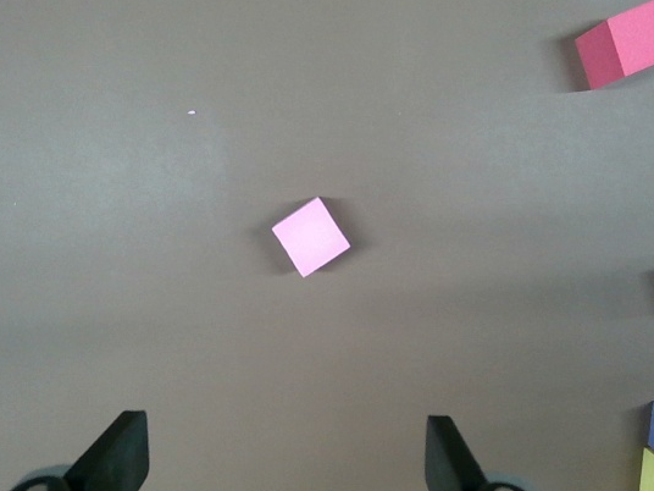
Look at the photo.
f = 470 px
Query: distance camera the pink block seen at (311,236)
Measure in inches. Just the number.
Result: 19.5
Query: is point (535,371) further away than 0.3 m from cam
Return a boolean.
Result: true
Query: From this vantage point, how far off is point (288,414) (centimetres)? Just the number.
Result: 57.9
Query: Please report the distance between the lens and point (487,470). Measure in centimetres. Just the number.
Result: 59.2
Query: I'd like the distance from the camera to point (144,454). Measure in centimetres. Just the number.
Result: 14.7
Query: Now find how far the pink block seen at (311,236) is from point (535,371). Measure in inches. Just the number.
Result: 12.9
